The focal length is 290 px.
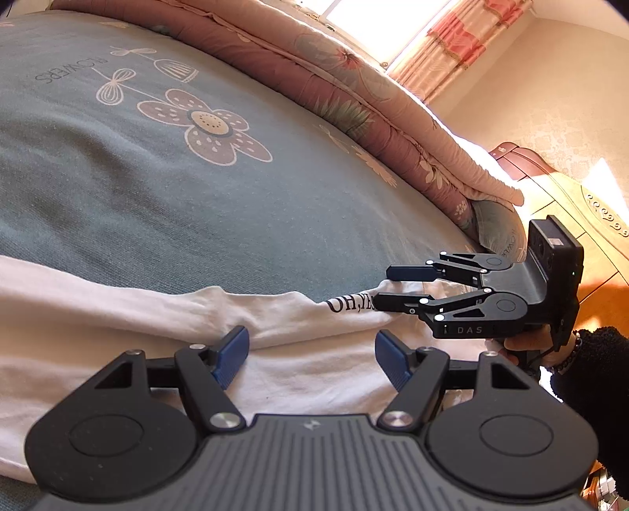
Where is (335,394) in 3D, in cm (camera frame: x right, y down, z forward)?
(1.4, 7.6, 16.1)

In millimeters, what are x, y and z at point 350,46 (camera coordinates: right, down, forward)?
(310, -1726, 1822)

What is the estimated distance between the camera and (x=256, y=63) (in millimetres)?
610

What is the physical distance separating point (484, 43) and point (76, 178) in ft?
9.26

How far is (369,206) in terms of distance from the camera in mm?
442

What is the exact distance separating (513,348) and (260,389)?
0.763 feet

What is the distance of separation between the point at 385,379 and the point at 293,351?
0.245ft

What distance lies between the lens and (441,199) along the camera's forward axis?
897 mm

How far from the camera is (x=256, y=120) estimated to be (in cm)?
40.6

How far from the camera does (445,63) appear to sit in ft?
5.84

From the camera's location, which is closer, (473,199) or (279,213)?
(279,213)

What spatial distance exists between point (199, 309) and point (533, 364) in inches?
12.18

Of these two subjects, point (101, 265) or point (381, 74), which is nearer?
point (101, 265)

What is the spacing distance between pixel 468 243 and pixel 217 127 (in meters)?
0.84

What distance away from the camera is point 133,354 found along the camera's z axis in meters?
0.08

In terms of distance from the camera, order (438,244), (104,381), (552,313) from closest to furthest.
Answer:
1. (104,381)
2. (552,313)
3. (438,244)

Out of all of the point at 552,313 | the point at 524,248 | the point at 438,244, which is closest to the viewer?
the point at 552,313

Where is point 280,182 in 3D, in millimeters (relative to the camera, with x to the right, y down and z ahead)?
(-34, -92, 313)

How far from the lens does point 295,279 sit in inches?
8.57

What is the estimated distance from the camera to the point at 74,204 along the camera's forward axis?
13.2cm

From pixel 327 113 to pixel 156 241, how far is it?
69.8cm

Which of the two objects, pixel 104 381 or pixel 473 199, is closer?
pixel 104 381

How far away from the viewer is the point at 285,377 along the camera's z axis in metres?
0.15
